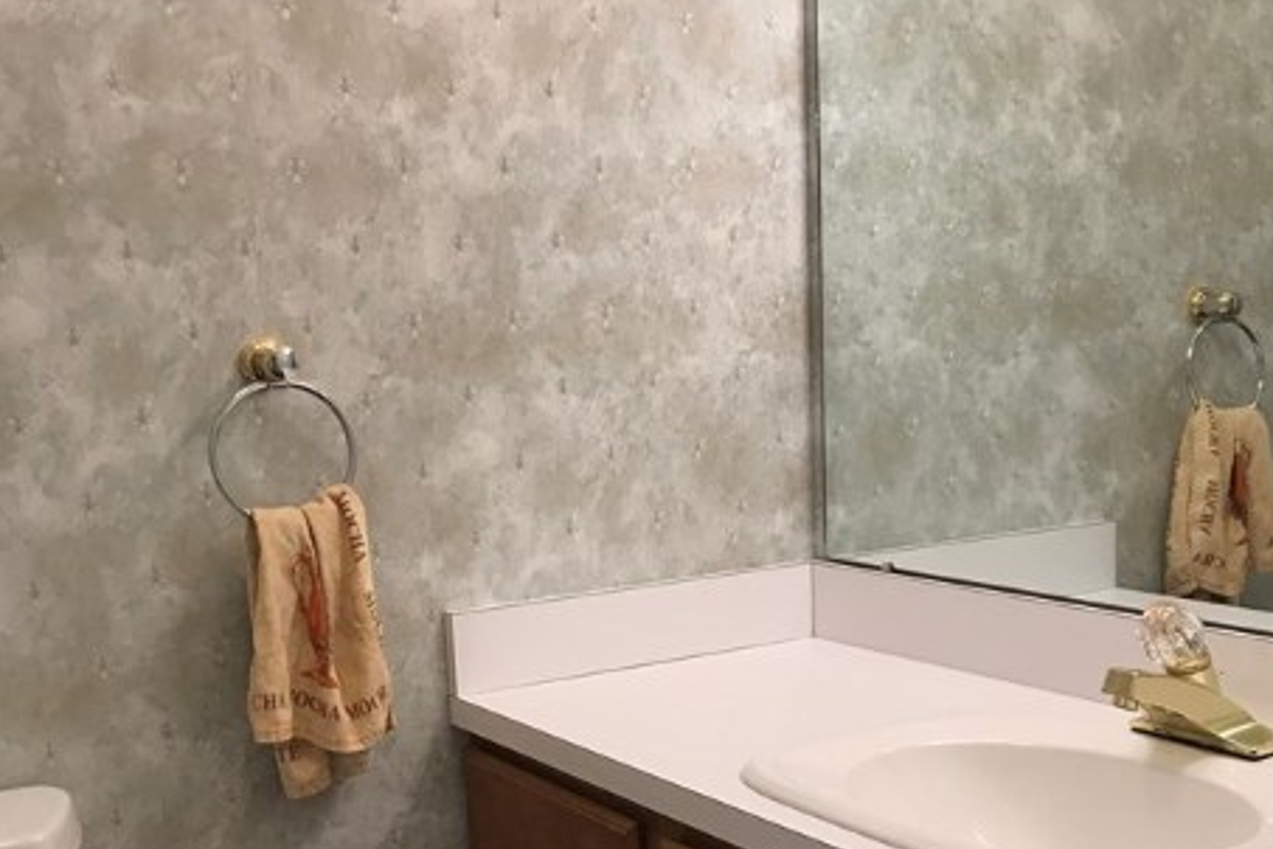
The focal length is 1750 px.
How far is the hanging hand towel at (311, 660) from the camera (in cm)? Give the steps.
Edges: (283, 506), (325, 791)
True size ≈ 32.5 cm
Size in the image = √((325 - 283)² + (791 - 506)²) = 288 px
Depth = focal length · true size / size in the image = 1750 · 32.5 / 288 = 197.5 cm
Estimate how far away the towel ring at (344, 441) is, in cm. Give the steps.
Edges: (205, 450), (358, 450)
True size ≈ 16.9 cm
Size in the image = 358 - 205 = 153 px
Depth = focal length · true size / size in the image = 1750 · 16.9 / 153 = 193.3 cm
